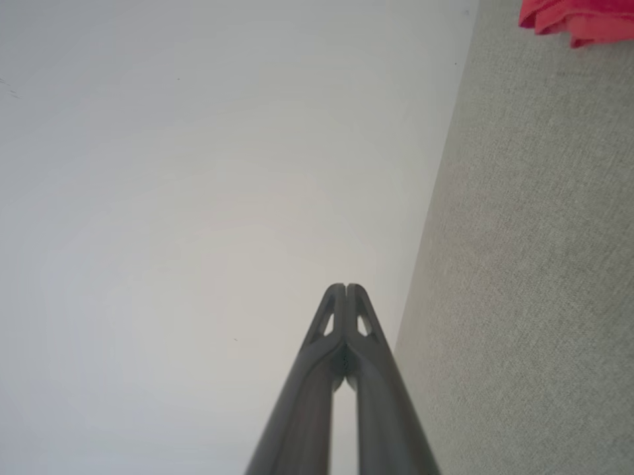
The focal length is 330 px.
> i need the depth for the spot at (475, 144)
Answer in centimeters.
Its depth is about 25.9 cm.
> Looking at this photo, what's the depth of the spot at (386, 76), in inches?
It's 19.1 in away.
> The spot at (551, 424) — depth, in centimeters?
About 15.8 cm from the camera.
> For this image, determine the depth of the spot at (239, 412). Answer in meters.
Roughly 0.812 m.
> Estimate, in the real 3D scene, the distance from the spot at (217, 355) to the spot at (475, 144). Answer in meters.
Best guess: 0.673 m.
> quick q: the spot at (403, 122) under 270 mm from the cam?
No
